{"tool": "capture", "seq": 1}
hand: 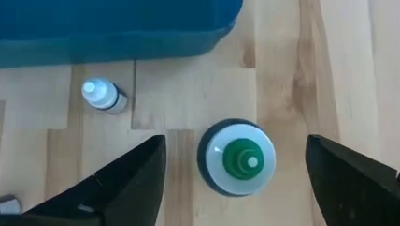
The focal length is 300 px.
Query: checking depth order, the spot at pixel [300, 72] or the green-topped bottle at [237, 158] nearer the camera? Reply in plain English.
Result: Should be the green-topped bottle at [237, 158].
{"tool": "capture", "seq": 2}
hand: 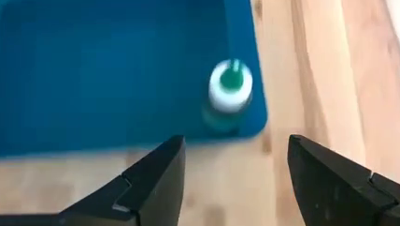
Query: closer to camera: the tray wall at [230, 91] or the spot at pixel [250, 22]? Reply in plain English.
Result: The tray wall at [230, 91], I think.
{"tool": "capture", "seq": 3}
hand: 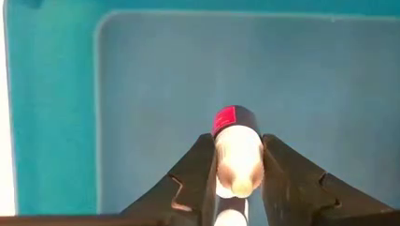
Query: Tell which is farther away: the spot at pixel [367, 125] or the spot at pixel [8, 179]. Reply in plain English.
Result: The spot at pixel [8, 179] is more distant.
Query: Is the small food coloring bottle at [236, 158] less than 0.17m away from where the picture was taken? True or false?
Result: true
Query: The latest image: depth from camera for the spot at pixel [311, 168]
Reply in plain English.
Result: Depth: 0.079m.
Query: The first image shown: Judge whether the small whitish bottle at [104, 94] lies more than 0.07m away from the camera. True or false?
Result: true
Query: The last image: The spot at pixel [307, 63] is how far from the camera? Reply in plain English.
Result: 0.177m or so.
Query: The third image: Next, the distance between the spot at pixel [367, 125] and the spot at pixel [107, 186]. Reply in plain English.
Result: ~0.173m
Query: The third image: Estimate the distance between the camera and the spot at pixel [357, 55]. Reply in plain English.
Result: Somewhere near 0.172m.
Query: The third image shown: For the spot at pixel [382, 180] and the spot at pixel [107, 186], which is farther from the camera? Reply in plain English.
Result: The spot at pixel [107, 186] is more distant.
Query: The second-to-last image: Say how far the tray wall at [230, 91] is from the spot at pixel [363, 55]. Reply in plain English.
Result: About 0.194m apart.
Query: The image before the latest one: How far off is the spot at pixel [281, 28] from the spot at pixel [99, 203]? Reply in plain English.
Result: About 0.290m.
